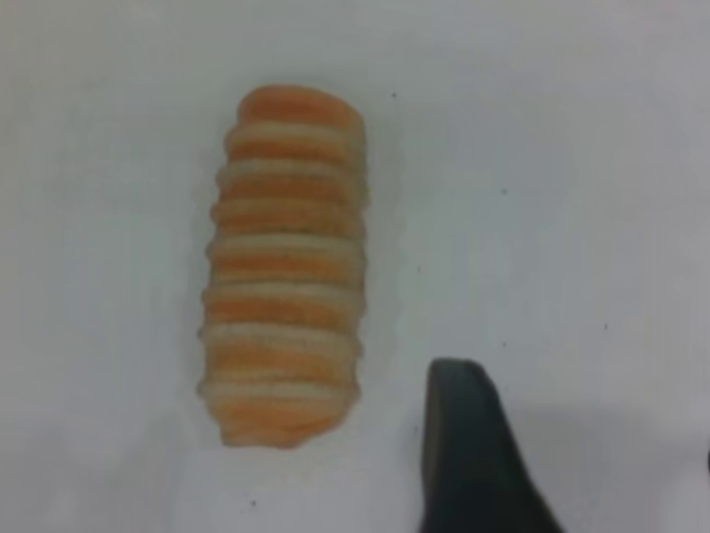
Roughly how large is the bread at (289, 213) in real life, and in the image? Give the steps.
Real size ≈ 14.2 cm
Edges: (273, 446), (299, 87)
Size in pixels = √((299 − 273)² + (446 − 87)²) = 360 px
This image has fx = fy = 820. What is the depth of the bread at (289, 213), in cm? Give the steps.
Distance from the camera = focal length × real size / size in pixels = 820 × 14.2 / 360 = 32.3 cm
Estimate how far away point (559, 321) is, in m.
0.336
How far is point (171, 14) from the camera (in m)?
0.395
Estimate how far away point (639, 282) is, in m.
0.338
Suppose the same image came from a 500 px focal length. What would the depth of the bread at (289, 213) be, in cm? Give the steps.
Distance from the camera = focal length × real size / size in pixels = 500 × 14.2 / 360 = 19.7 cm
